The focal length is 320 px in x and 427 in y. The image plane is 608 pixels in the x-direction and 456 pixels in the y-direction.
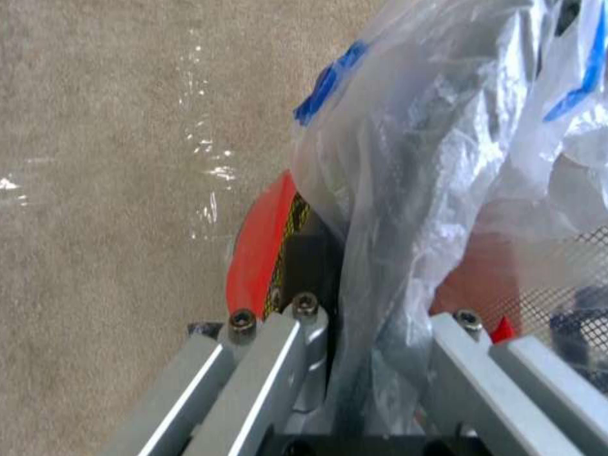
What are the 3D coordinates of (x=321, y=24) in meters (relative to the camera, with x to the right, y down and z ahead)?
(0.029, -0.253, 0.523)

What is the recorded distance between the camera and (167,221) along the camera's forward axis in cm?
39.9

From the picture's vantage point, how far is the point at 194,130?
0.420 m

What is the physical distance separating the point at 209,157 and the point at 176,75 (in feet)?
0.301

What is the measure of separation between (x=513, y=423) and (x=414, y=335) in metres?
0.027

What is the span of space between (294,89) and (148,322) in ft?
1.047

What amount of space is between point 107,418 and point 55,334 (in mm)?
92

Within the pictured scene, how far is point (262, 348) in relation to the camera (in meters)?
0.081

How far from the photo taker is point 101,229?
1.223 ft

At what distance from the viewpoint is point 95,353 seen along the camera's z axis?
0.360 meters

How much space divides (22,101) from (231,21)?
0.872ft

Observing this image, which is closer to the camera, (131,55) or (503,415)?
(503,415)

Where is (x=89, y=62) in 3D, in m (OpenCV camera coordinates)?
(-0.263, -0.152, 0.380)

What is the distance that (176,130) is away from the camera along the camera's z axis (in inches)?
16.19

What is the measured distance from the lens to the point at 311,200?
12.8cm

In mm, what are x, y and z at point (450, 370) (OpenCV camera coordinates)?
(36, 27, 78)

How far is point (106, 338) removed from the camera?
14.39 inches

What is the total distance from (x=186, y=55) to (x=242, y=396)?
0.435m

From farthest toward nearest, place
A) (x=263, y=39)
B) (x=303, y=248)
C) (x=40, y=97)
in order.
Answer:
(x=263, y=39), (x=40, y=97), (x=303, y=248)

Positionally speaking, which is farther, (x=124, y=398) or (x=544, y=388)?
(x=124, y=398)

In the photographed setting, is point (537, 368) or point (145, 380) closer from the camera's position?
point (537, 368)

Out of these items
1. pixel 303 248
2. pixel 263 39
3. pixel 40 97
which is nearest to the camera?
pixel 303 248

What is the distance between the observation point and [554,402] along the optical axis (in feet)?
0.228
